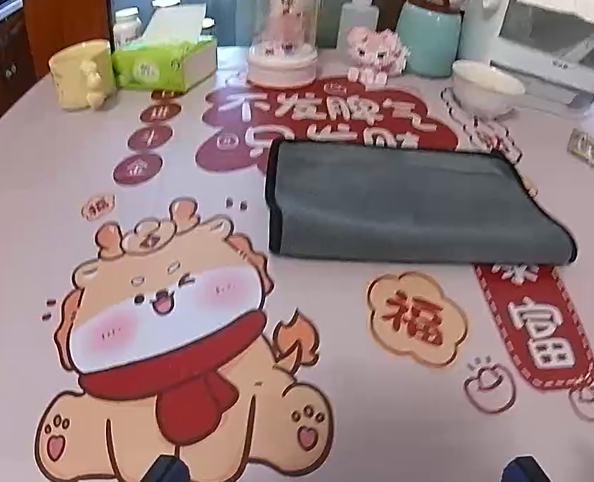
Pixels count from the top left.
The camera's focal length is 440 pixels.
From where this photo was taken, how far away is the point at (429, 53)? 0.682 meters or so.
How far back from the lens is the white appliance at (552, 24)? I'd say 0.574 meters.
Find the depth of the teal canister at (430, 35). That's 0.662 meters.
